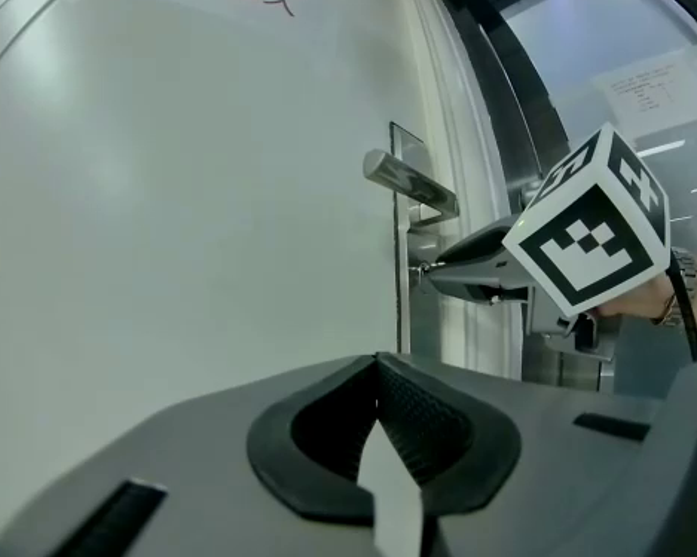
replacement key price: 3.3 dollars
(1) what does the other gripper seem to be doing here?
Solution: working the lock below the handle
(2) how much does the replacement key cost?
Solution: the replacement key costs 3.3 dollars.
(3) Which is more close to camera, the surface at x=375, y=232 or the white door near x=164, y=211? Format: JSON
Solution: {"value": "white door near x=164, y=211"}
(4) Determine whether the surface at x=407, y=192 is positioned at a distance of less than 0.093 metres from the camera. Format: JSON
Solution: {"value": false}
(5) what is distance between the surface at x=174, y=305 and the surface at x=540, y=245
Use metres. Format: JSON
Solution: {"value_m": 0.214}
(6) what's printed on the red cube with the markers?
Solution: the cube is white, with black square marker patterns
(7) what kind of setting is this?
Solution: indoors, at a doorway
